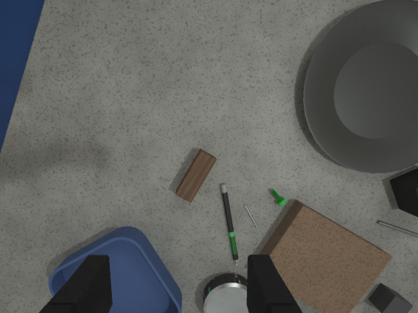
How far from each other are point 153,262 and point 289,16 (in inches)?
15.64

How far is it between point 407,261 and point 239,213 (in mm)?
287

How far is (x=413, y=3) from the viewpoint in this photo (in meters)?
0.382

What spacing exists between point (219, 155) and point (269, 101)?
0.106 meters

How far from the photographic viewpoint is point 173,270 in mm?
433

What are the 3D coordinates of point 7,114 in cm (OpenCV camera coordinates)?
(-81.1, -17.0, 107.3)

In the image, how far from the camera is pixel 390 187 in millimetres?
436

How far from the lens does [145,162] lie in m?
0.406

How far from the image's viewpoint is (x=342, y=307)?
42.5 cm

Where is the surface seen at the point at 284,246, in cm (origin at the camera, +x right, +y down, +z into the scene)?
(11.1, 13.4, 40.5)

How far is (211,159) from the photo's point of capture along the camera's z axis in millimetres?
383

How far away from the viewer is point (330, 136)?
1.329ft

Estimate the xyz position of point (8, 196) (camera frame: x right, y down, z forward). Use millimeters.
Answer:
(-304, 60, 400)

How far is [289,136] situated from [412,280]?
32.2cm

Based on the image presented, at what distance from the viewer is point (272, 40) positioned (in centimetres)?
39.4

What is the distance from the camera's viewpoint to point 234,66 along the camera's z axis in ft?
1.296
